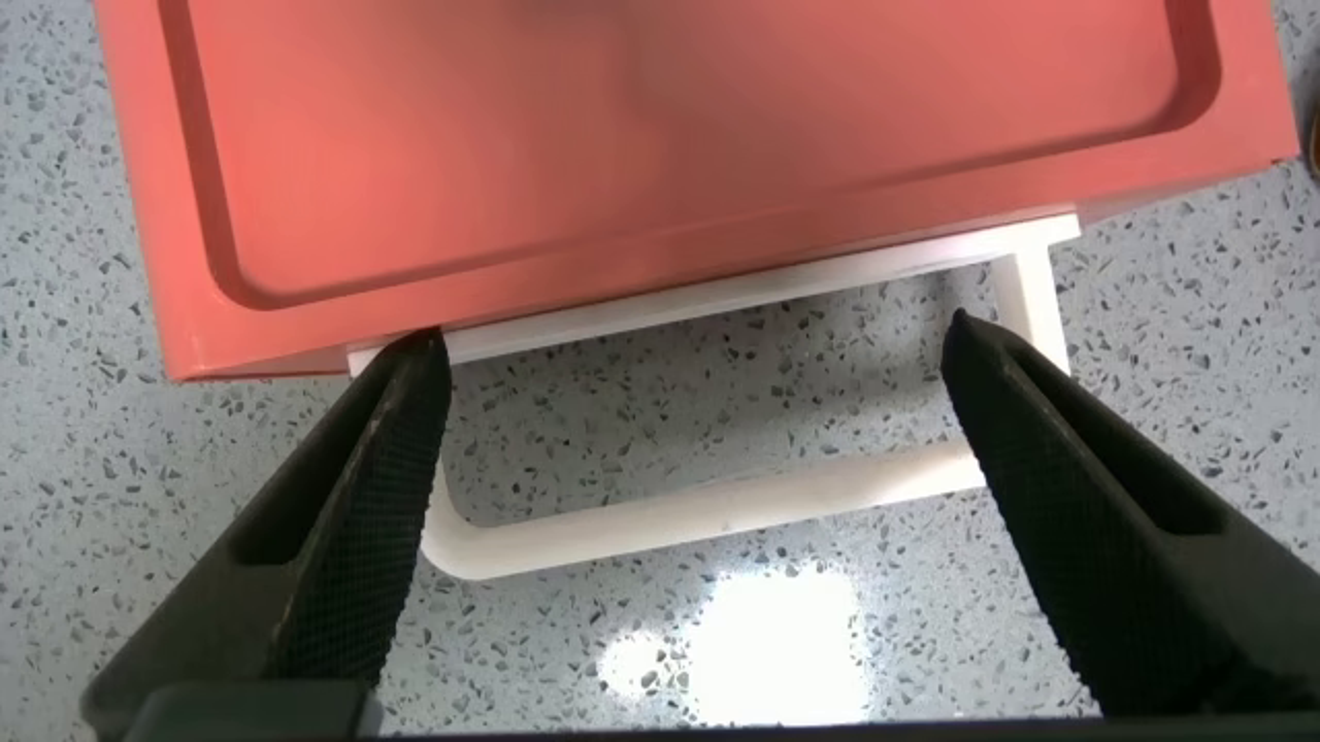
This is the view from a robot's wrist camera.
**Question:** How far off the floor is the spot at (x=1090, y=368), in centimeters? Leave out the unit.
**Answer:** 0.0

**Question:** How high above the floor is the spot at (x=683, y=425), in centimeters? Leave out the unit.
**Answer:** 0.0

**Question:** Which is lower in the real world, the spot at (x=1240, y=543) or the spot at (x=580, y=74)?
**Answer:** spot at (x=580, y=74)

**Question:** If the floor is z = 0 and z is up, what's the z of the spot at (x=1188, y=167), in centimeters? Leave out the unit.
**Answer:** 8.0

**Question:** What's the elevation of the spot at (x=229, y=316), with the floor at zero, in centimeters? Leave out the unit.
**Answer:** 8.0

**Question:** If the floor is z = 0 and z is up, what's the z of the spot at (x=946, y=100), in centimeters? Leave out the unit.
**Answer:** 7.5

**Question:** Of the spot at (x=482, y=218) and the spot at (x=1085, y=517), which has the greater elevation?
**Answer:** spot at (x=1085, y=517)

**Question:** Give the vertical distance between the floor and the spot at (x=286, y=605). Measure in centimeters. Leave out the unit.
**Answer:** 12.1

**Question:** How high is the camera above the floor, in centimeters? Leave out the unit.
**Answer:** 18.9

